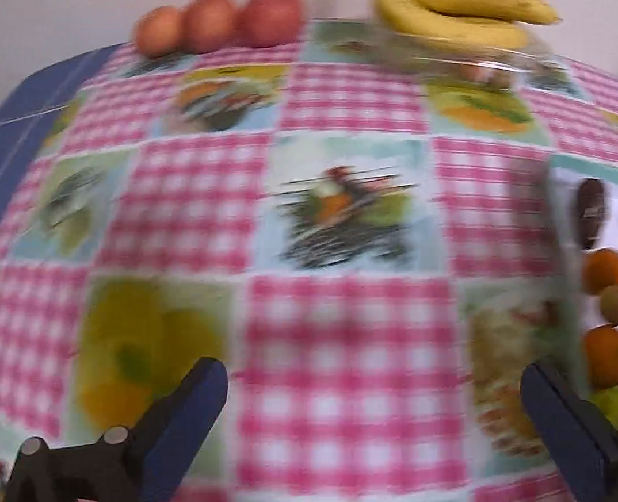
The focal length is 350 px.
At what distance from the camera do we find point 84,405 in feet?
0.570

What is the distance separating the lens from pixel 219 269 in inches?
8.48

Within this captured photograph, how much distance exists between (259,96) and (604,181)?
1.020 ft

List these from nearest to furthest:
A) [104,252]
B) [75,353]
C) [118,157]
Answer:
[75,353]
[104,252]
[118,157]

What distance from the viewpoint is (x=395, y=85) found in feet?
0.986

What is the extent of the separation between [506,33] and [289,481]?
1.323 ft

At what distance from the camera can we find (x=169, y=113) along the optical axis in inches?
11.74

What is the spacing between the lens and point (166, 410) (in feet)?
0.261

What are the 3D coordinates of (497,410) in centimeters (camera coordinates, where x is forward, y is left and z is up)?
(15.8, -10.0, -8.8)

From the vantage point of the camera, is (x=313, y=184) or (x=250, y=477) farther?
(x=313, y=184)

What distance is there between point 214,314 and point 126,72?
0.359 metres

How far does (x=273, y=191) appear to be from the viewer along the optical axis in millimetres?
244

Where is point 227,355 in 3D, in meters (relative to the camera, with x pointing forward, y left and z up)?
(0.188, 0.047, -0.057)

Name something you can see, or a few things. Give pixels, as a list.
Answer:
- clear container (471, 60)

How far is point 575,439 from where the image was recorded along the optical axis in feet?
0.192

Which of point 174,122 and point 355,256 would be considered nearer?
point 355,256

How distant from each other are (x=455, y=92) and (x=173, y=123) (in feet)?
0.869

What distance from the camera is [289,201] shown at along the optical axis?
23.9 cm
